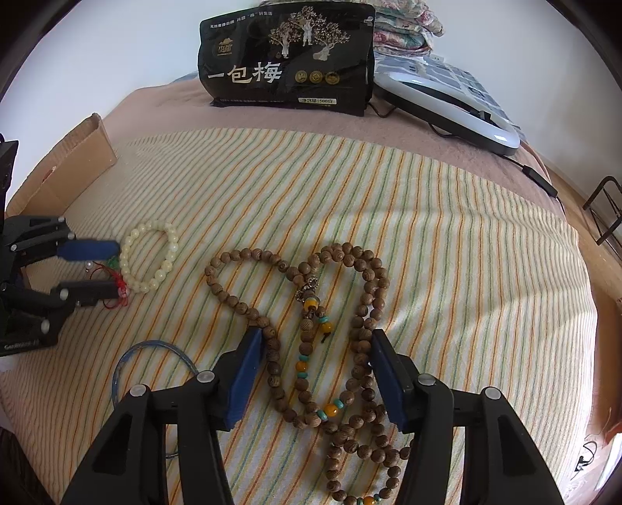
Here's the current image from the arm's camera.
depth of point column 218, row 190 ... 0.171 metres
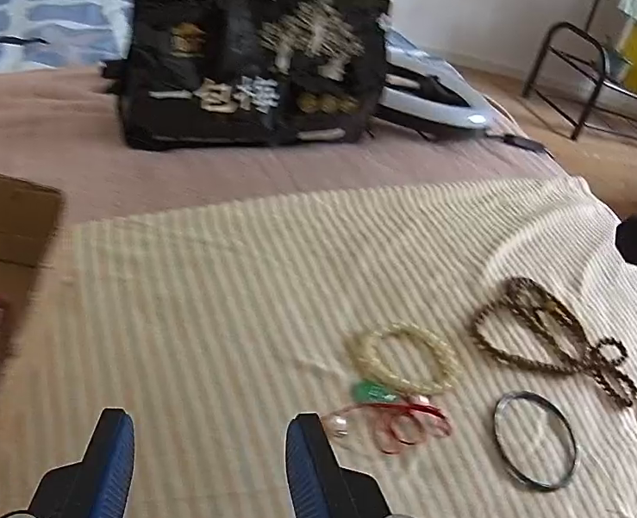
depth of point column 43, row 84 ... 0.465 metres
